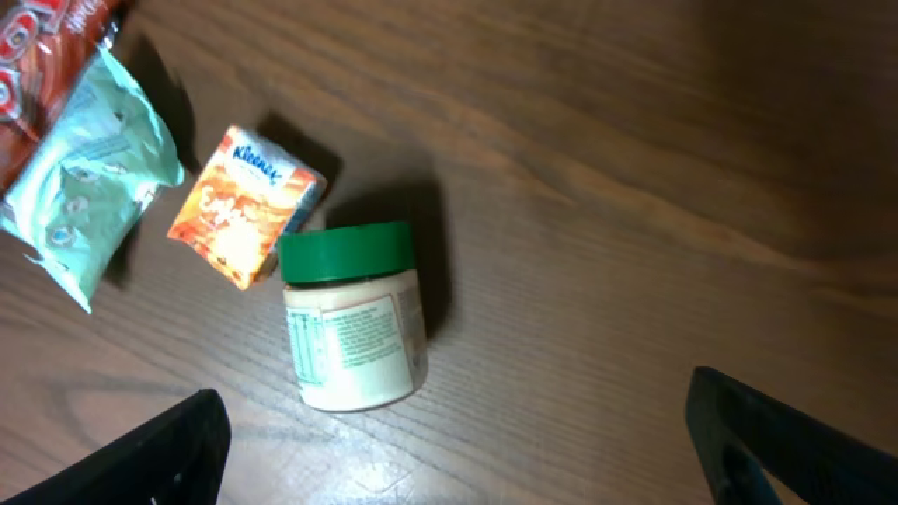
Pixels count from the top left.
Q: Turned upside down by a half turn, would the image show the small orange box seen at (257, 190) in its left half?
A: no
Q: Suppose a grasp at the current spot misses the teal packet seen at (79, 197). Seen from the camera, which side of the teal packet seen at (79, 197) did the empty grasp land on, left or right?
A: right
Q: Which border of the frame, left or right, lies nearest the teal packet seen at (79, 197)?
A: left
